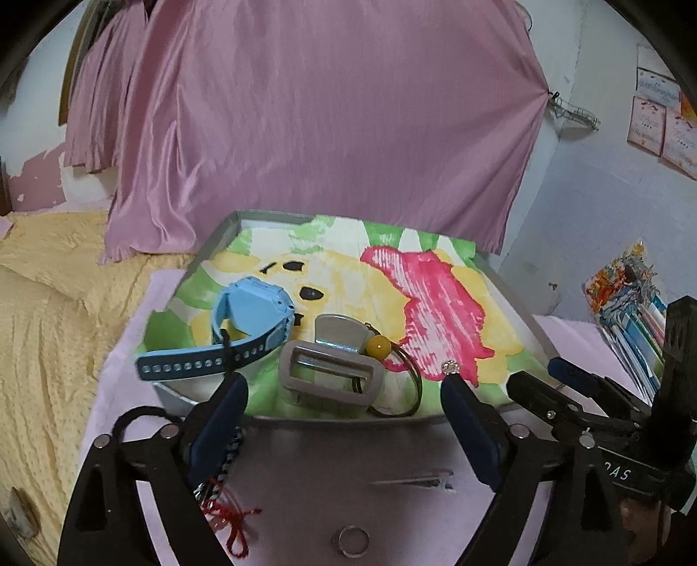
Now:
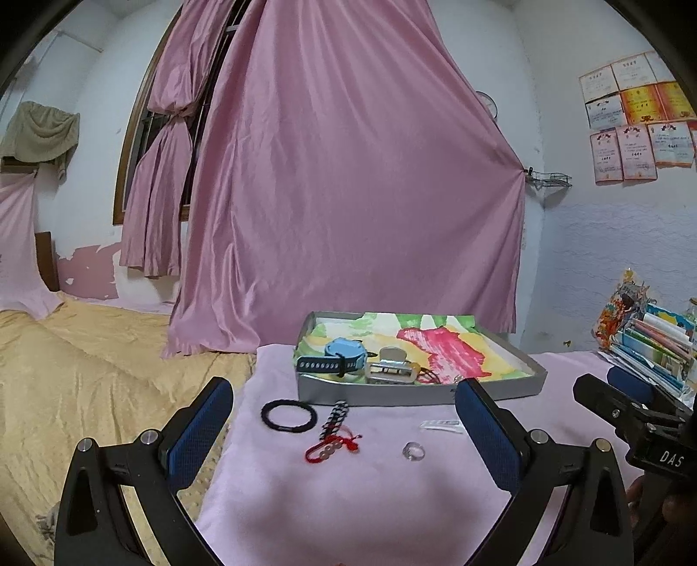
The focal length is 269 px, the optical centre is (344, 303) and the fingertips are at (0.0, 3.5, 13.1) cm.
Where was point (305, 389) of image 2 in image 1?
[167, 400]
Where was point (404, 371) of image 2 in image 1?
[357, 365]
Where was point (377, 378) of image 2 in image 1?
[300, 386]
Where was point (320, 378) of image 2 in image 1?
[183, 394]
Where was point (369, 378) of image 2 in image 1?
[280, 385]
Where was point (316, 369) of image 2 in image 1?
[176, 373]
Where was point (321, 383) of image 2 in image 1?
[185, 403]
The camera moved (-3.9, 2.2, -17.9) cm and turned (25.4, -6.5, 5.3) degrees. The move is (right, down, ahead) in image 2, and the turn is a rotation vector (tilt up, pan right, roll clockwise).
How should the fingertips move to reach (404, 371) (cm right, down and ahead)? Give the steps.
In image 1: (357, 365)
Lens distortion: small
Without the rotation = (357, 365) rotated by (-25.4, 6.5, -5.3) degrees = (409, 515)
Parallax in y = 515 - 371 = 144 px
Pixels from centre = 515 - 303 = 212 px
Depth = (focal length · move down - pixels from centre · move ahead) / parallax = (269 · 2.2 - 212 · (-17.9)) / 144 = (591.8 - (-3794.8)) / 144 = 4386.6 / 144 = 30.5 cm
Right of the camera ≈ 7.0 cm
Down from the camera ≈ 7.9 cm
Offset = (right, down, depth) - fingertips = (7.0, 7.9, 30.5) - (0.0, 3.5, 13.1) = (7.0, 4.4, 17.4) cm
Between the fingers? no
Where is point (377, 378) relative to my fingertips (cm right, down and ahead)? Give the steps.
In image 1: (300, 386)
Lens distortion: small
Without the rotation = (300, 386) rotated by (-25.4, 6.5, -5.3) degrees = (340, 551)
Parallax in y = 551 - 378 = 173 px
Pixels from centre = 551 - 303 = 248 px
Depth = (focal length · move down - pixels from centre · move ahead) / parallax = (269 · 2.2 - 248 · (-17.9)) / 173 = (591.8 - (-4439.2)) / 173 = 5031 / 173 = 29.1 cm
Right of the camera ≈ 3.7 cm
Down from the camera ≈ 8.4 cm
Offset = (right, down, depth) - fingertips = (3.7, 8.4, 29.1) - (0.0, 3.5, 13.1) = (3.7, 4.9, 16.0) cm
Between the fingers? no
